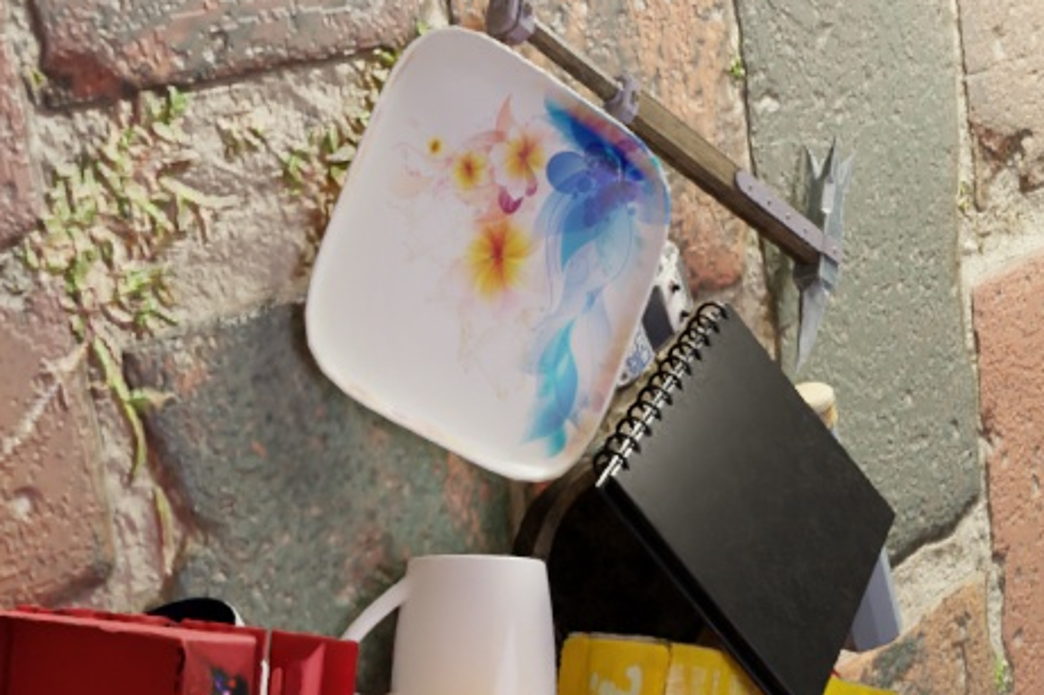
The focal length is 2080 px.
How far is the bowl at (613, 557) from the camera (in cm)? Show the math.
Opposite edges: (578, 464), (707, 643)
Physical size ≈ 11.6 cm
Size in pixels = √((707 - 578)² + (643 - 464)²) = 221 px
Depth = focal length × physical size / size in pixels = 2080 × 11.6 / 221 = 109.2 cm
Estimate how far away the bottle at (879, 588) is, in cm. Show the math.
Opposite edges: (828, 385), (876, 651)
Physical size ≈ 16.3 cm
Size in pixels = √((876 - 828)² + (651 - 385)²) = 270 px
Depth = focal length × physical size / size in pixels = 2080 × 16.3 / 270 = 125.6 cm
